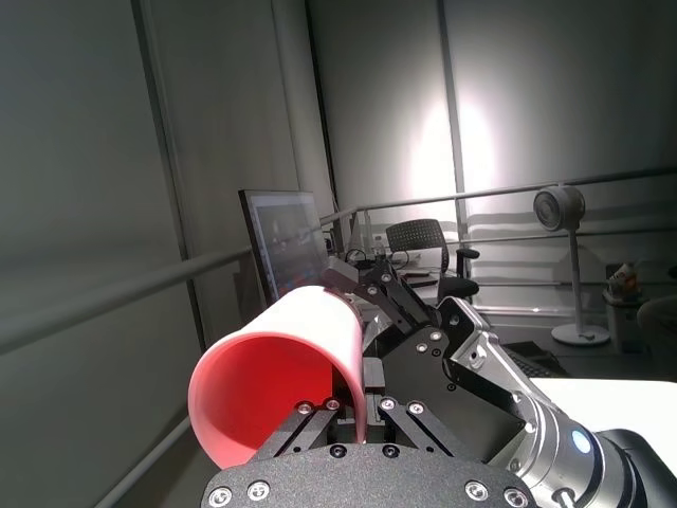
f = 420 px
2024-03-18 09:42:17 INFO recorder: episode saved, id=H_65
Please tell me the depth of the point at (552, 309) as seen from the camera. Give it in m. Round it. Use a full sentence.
The distance from the camera to the point at (552, 309) is 3.1 m.
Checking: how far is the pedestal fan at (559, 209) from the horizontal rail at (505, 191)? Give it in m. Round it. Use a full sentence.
Taking depth into account, the pedestal fan at (559, 209) and the horizontal rail at (505, 191) are 0.6 m apart.
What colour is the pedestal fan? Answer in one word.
White
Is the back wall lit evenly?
No, it has bright patches
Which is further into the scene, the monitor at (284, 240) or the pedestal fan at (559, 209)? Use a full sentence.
Out of the monitor at (284, 240) and the pedestal fan at (559, 209), the one further from the camera is the pedestal fan.
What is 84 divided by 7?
It is 12
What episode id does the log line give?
The log line gives the episode id as H_65.
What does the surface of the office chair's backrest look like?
It has a mesh-like pattern of small holes.
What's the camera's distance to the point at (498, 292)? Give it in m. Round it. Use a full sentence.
Seen from the camera, the point at (498, 292) lies at a depth of 3.2 m.
